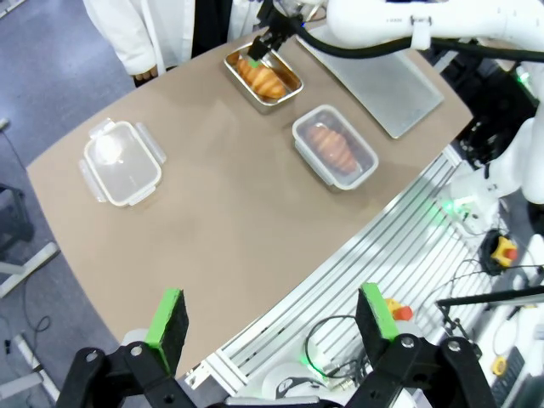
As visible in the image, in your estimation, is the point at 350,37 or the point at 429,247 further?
the point at 429,247

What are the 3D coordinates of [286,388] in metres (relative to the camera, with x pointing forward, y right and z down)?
(0.571, 0.030, 0.378)

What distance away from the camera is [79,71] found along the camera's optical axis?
161.4 cm

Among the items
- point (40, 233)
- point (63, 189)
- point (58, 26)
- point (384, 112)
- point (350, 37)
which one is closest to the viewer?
point (350, 37)

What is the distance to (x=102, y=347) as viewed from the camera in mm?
1261

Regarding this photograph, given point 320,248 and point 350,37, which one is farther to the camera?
point 320,248

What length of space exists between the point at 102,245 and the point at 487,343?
1118mm

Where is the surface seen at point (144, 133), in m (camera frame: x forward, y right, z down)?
(0.646, -0.290, -0.170)

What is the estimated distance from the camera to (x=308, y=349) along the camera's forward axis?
707 millimetres

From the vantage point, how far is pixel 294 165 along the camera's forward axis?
0.69 metres

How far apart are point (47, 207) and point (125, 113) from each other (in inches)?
11.31

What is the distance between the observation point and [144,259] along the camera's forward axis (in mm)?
578

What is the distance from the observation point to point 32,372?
41.29 inches

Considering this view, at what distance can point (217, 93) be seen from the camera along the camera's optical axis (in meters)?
0.71

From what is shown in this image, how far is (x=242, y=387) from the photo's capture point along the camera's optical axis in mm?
666

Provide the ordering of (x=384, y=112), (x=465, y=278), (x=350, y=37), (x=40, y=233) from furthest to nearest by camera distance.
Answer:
(x=40, y=233)
(x=465, y=278)
(x=384, y=112)
(x=350, y=37)

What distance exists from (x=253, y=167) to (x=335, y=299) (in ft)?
1.30

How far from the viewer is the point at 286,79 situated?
0.72 meters

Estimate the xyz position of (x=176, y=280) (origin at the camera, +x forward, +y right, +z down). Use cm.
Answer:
(57.8, -18.8, 14.3)

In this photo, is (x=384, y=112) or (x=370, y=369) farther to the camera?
(x=384, y=112)

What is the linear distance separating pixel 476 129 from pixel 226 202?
1.99 metres

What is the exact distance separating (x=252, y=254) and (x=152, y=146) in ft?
1.06

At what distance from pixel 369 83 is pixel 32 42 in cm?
245.9
